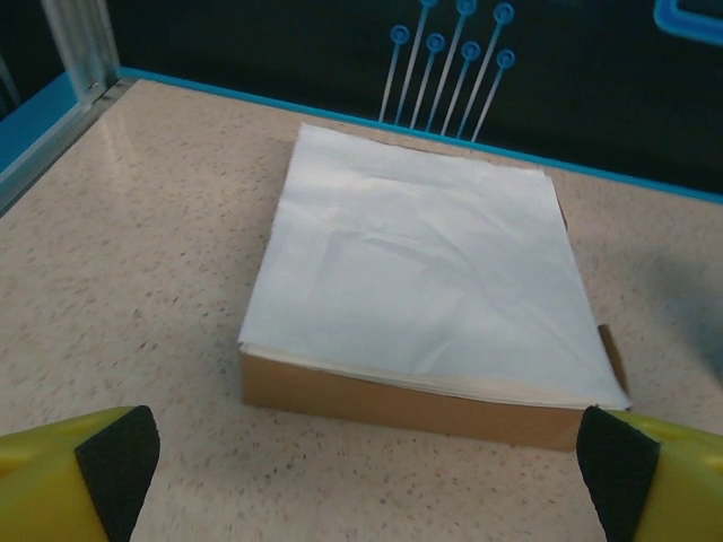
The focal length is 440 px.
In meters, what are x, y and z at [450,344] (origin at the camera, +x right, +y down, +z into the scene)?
(0.047, 0.039, 0.232)

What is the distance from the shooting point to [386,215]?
295 millimetres

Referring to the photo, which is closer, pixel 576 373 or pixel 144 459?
pixel 144 459

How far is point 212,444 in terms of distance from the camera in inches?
9.33

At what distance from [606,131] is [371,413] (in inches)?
17.09

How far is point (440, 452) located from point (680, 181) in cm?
48.4

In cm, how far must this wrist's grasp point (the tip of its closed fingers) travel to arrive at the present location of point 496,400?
15.0

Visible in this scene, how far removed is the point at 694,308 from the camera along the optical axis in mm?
374

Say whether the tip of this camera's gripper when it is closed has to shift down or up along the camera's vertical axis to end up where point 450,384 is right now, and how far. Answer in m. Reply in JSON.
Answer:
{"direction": "down", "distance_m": 0.023}

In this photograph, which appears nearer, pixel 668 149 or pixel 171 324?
pixel 171 324

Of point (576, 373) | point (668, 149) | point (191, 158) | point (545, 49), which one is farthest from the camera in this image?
point (668, 149)

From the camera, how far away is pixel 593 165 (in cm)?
52.2

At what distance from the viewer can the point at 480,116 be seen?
491mm

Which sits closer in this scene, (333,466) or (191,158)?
(333,466)

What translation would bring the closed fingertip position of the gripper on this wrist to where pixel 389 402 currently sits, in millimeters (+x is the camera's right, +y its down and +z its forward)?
(13, 36, 141)

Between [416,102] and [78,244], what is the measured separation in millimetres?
357

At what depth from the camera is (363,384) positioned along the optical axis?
0.728 feet

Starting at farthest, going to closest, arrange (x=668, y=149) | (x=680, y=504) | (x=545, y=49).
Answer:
(x=668, y=149) → (x=545, y=49) → (x=680, y=504)

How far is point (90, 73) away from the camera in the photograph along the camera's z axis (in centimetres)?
46.7

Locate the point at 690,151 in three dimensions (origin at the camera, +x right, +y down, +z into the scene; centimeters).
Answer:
(37.8, -13.6, 49.8)

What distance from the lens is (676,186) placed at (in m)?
0.518

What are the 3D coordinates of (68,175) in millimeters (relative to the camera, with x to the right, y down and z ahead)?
(-236, -76, 350)

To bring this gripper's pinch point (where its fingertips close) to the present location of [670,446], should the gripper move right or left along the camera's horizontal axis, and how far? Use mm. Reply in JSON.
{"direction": "right", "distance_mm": 49}

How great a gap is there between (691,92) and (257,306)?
19.61 inches

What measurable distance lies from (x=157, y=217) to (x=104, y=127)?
0.136 meters

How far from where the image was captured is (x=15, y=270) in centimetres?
28.6

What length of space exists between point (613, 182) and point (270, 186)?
37.9 cm
